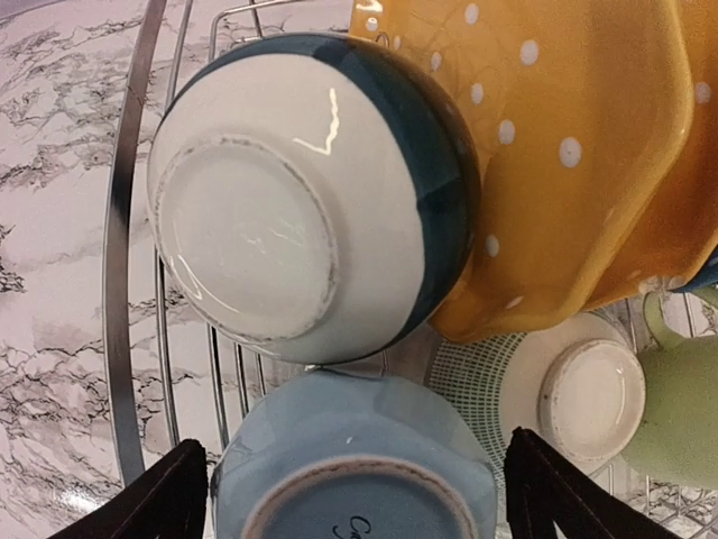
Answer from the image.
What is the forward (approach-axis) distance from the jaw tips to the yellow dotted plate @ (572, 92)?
1.2 inches
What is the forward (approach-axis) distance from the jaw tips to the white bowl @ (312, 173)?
0.8 inches
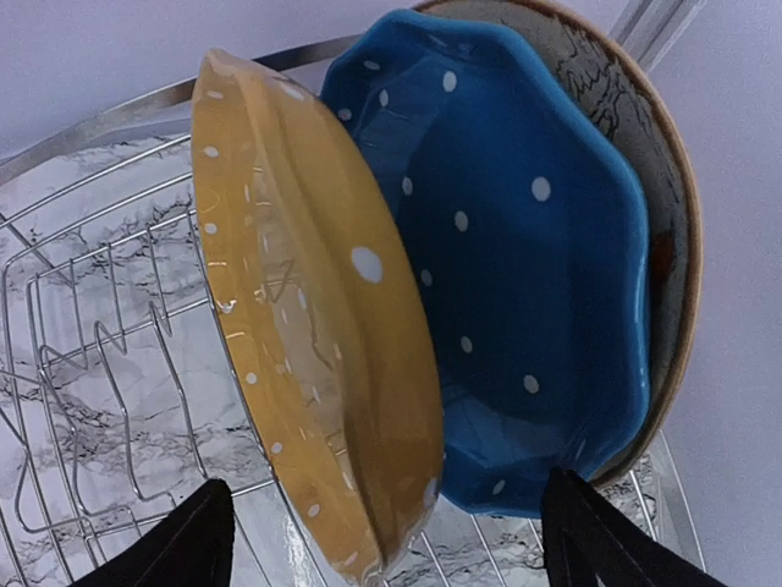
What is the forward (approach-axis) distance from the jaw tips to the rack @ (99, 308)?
6.1 inches
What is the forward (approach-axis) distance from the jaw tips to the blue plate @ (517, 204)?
2.2 inches
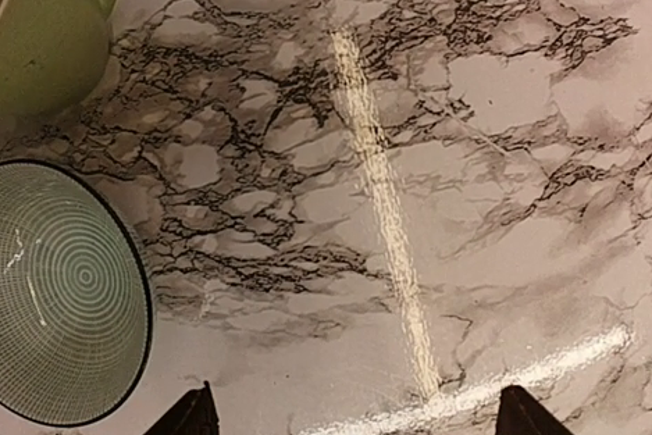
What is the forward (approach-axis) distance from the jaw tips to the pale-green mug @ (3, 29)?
2.5 inches
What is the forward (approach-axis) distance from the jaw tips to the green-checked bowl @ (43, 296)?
3.4 inches
